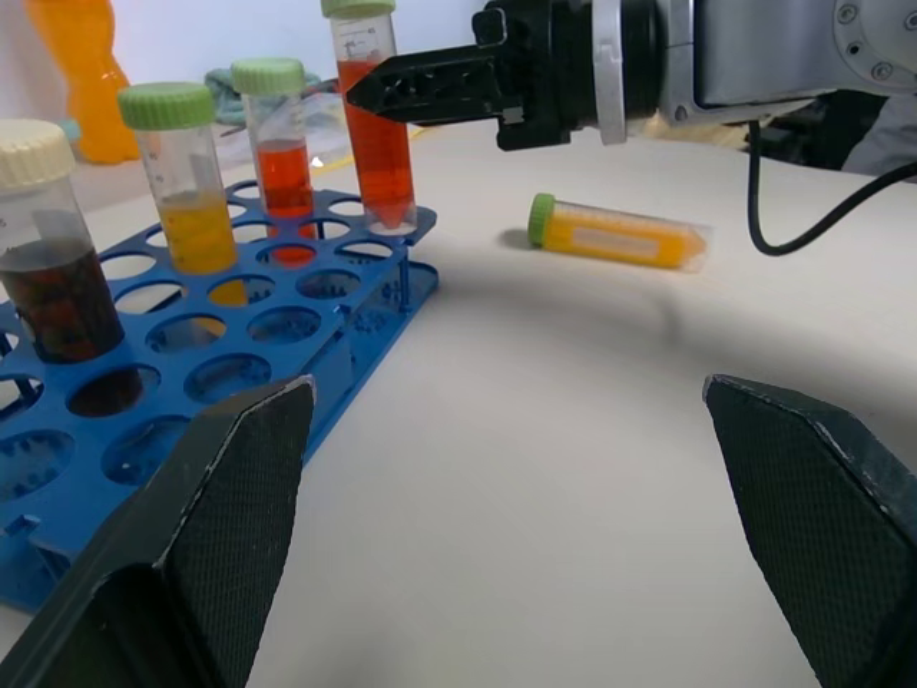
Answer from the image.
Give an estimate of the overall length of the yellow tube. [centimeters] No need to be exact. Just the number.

12

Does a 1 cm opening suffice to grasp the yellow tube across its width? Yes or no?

No.

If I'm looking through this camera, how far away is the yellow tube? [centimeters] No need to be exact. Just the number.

38

